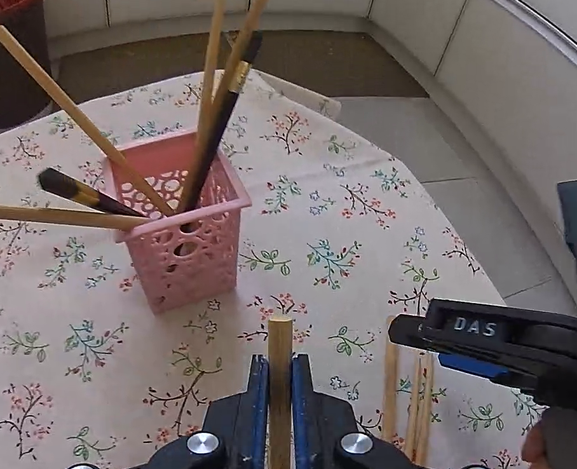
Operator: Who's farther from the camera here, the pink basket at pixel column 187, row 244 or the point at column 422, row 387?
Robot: point at column 422, row 387
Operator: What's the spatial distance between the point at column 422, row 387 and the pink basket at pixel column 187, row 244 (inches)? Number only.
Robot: 7.7
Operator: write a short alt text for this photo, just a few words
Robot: gripper over a flowery tablecloth with sticks in a pink basket
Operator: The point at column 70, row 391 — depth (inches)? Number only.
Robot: 8.8
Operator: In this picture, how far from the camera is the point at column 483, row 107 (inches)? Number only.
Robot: 32.0
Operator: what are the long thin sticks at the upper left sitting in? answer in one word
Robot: basket
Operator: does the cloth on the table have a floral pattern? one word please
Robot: yes
